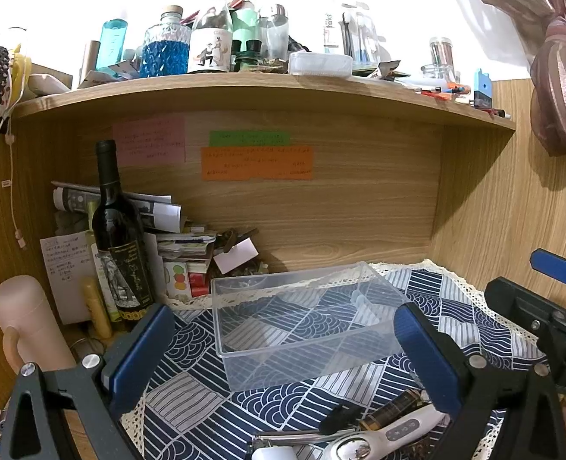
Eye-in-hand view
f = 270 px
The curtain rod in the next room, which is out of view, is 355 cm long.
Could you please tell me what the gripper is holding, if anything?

Nothing

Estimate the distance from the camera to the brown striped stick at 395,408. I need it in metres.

0.222 meters.

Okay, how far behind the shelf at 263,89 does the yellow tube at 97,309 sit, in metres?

0.062 meters.

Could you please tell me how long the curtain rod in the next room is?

355 cm

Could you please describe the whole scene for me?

A wooden corner desk with a curved shelf above it is covered with a blue and white patterned cloth trimmed in lace. A clear plastic box sits on the cloth, with a dark bottle, a pink container and papers to the left and assorted items in front. Bottles and other small things crowd the shelf, and coloured paper notes are stuck to the wooden back panel.

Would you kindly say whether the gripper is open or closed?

The gripper is open.

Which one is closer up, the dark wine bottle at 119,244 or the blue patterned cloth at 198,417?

The blue patterned cloth.

